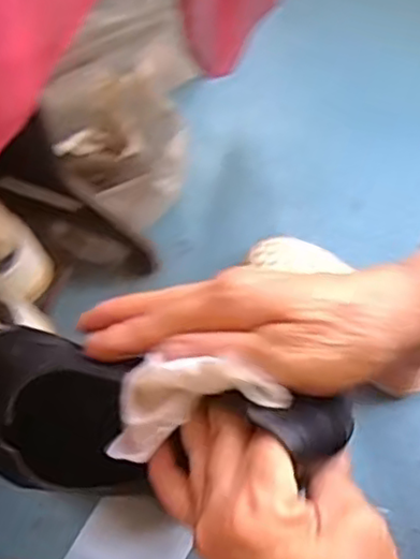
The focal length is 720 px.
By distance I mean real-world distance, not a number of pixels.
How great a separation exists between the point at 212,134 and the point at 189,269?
0.179 metres

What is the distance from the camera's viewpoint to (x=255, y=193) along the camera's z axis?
922mm

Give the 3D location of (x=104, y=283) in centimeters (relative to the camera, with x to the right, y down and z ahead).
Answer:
(-11.7, 0.6, 81.1)

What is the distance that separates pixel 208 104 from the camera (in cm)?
91.5

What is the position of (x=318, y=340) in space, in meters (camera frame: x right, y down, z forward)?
(0.043, 0.024, 0.283)

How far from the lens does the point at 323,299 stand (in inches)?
11.37

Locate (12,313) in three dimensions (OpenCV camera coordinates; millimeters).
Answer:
(-192, 34, 705)

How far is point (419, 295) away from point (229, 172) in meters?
0.648

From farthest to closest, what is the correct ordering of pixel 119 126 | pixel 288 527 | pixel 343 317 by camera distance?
pixel 119 126 > pixel 343 317 > pixel 288 527

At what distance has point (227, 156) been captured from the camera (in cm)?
91.4

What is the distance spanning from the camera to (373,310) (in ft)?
0.944

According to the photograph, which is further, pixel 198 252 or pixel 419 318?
pixel 198 252

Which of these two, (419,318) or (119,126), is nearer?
(419,318)

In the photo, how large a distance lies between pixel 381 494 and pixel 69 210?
1.456ft

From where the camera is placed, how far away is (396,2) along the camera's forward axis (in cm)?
103.0

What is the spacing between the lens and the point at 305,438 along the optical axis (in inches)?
10.84

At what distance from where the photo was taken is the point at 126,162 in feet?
2.713

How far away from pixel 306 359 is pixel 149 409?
6.9 cm

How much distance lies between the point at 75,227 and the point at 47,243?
1.33 inches

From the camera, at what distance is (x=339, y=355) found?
283 millimetres

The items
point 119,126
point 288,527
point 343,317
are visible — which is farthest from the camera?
point 119,126

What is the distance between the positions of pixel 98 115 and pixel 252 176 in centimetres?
20.1
